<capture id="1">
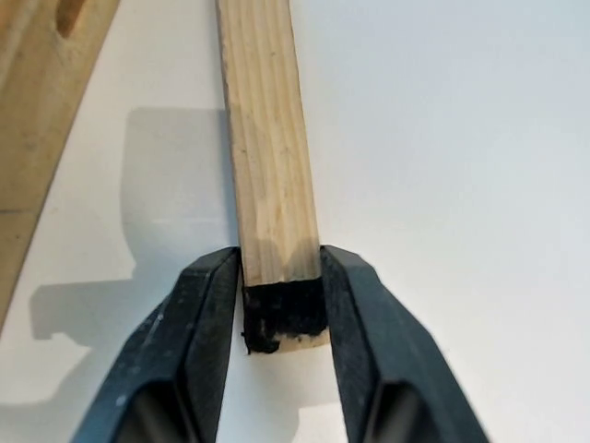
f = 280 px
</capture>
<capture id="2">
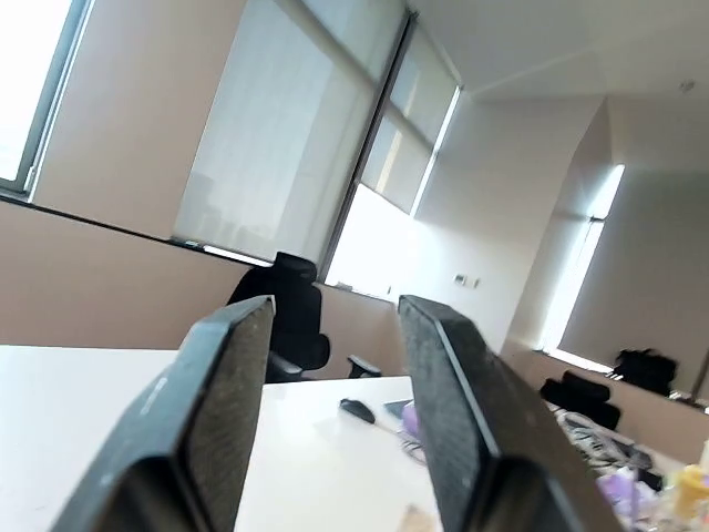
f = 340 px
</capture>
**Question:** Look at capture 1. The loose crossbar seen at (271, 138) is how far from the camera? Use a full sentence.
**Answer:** Along the camera's viewing axis, the loose crossbar seen at (271, 138) is 103 mm out.

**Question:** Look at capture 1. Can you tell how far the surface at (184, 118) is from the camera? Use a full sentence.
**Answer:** From where the picture was taken, the surface at (184, 118) is about 112 mm away.

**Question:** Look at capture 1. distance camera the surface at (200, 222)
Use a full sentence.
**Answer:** In camera coordinates, the surface at (200, 222) has a depth of 109 mm.

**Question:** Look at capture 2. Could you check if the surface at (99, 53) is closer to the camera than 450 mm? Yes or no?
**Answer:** no

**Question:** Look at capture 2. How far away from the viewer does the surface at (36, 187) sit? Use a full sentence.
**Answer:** The scene depth at the surface at (36, 187) is 1074 mm.

